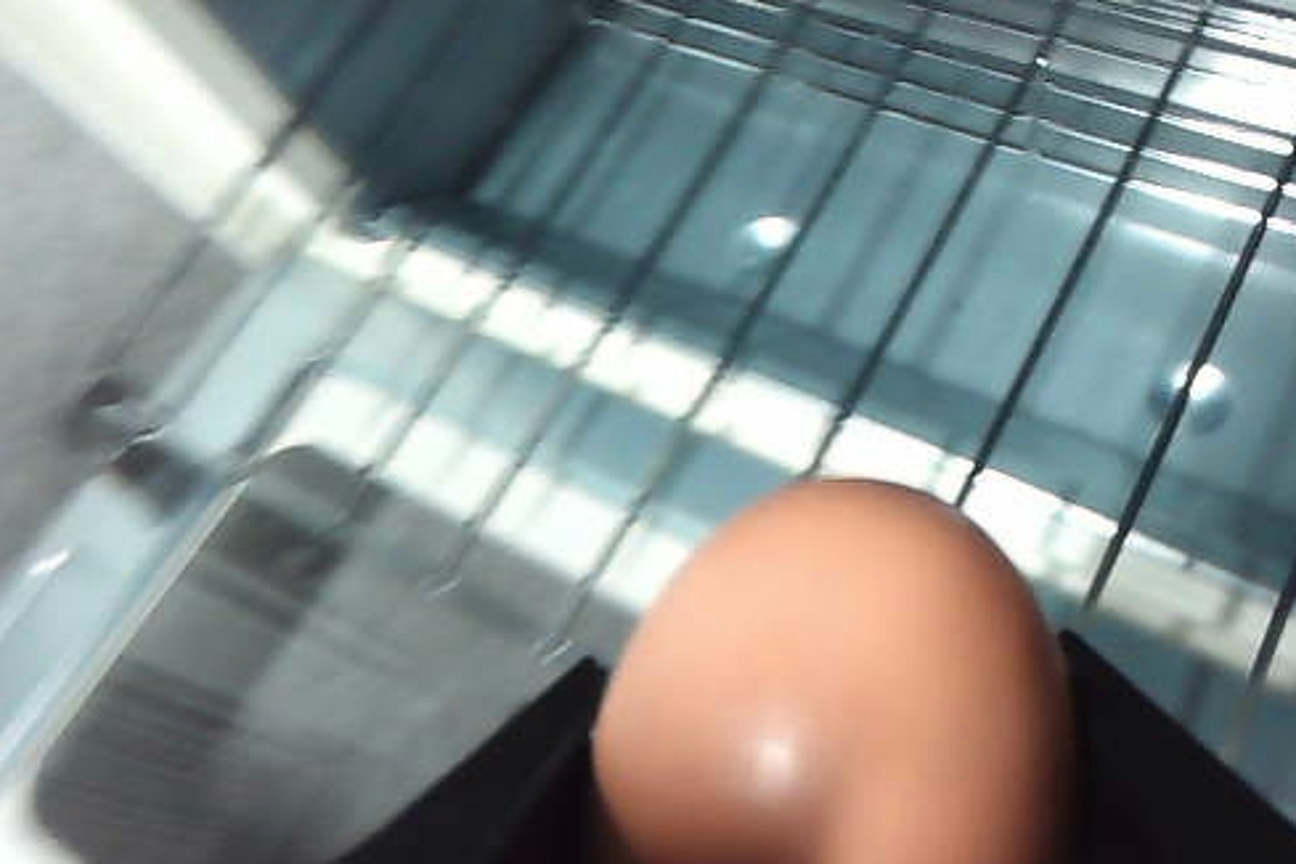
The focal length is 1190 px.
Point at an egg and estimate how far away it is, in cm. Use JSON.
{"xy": [833, 732], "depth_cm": 9.1}
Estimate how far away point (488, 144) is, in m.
0.299
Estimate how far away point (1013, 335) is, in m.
0.249
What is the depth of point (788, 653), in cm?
9.4
